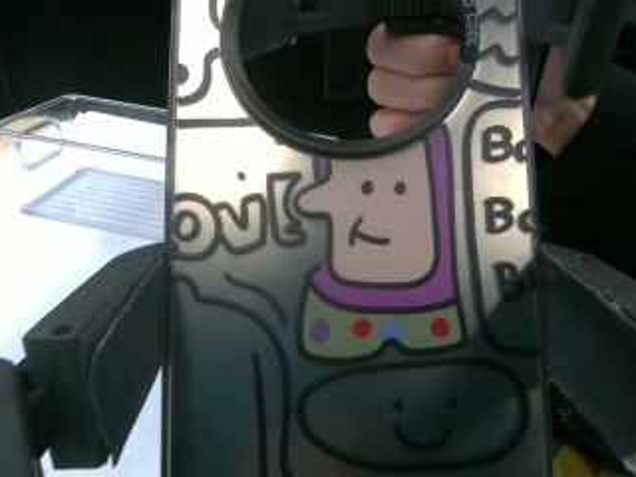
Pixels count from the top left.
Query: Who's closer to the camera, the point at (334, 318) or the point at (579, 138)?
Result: the point at (334, 318)
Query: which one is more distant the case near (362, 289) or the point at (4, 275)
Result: the point at (4, 275)
